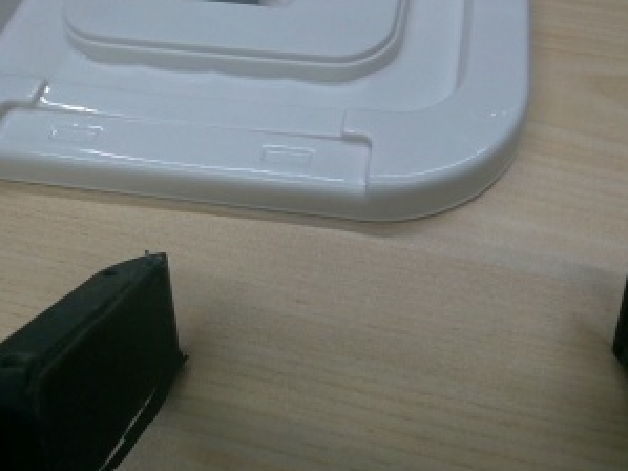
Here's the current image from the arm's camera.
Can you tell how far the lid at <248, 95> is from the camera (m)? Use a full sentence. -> Along the camera's viewing axis, the lid at <248, 95> is 0.124 meters out.
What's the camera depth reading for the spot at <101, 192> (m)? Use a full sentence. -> From where the picture was taken, the spot at <101, 192> is about 0.120 meters away.
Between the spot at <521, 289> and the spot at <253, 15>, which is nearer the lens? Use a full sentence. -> Comparing the spot at <253, 15> and the spot at <521, 289>, the smaller distance from the camera belongs to the spot at <521, 289>.
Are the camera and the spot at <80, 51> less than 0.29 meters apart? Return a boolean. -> True
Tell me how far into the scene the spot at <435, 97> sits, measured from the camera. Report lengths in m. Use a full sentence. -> From the lens, the spot at <435, 97> is about 0.119 meters away.
